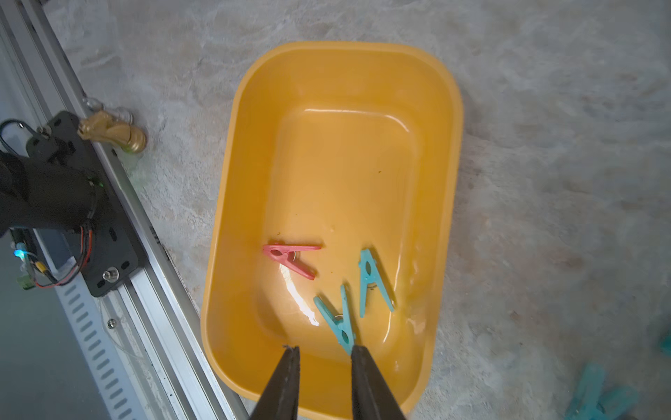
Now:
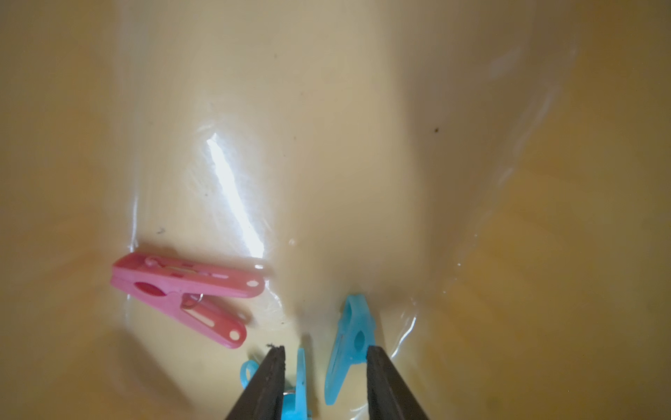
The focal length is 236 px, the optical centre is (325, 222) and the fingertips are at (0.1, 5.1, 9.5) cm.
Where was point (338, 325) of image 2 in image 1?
[358, 265]
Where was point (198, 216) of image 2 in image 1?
[292, 224]
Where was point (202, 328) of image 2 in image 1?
[297, 270]
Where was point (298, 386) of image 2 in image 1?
[344, 309]
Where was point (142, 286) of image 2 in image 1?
[273, 251]
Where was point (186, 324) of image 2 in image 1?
[290, 269]
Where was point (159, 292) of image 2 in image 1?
[279, 253]
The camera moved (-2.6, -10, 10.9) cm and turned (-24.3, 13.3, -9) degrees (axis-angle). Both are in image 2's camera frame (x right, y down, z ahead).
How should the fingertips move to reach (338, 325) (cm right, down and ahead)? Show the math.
Match in image 1: (358, 265)
Lens distortion: small
With the camera's turn undone = (358, 265) rotated by (24.3, -13.3, 9) degrees = (303, 164)
Disparity in y = 164 - 325 = -161 px
Pixels from centre = 164 - 222 = -58 px
Depth = (focal length × move down - pixels from centre × move ahead) / disparity = (236 × (-10) - (-58) × 10.9) / (-161) = (-2360 - (-632.2)) / (-161) = -1727.8 / (-161) = 10.7 cm
Right of the camera ≈ 0.6 cm
Down from the camera ≈ 4.4 cm
Offset = (right, down, depth) - fingertips = (0.6, 4.4, 10.7) - (0.1, 5.1, 9.5) = (0.5, -0.7, 1.2) cm
Between the fingers? maybe
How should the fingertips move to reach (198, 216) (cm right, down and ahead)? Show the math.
Match in image 1: (292, 224)
Lens distortion: small
With the camera's turn undone = (292, 224) rotated by (24.3, -13.3, 9) degrees = (235, 103)
Disparity in y = 103 - 216 = -113 px
Pixels from centre = 103 - 222 = -119 px
Depth = (focal length × move down - pixels from centre × move ahead) / disparity = (236 × (-10) - (-119) × 10.9) / (-113) = (-2360 - (-1297.1)) / (-113) = -1062.9 / (-113) = 9.4 cm
Right of the camera = (x - centre x) × depth / focal length = (198 - 325) × 9.4 / 236 = -5.1 cm
Down from the camera = (y - centre y) × depth / focal length = (216 - 222) × 9.4 / 236 = -0.2 cm
Offset = (right, down, depth) - fingertips = (-5.1, -0.2, 9.4) - (0.1, 5.1, 9.5) = (-5.2, -5.3, -0.1) cm
Between the fingers? no
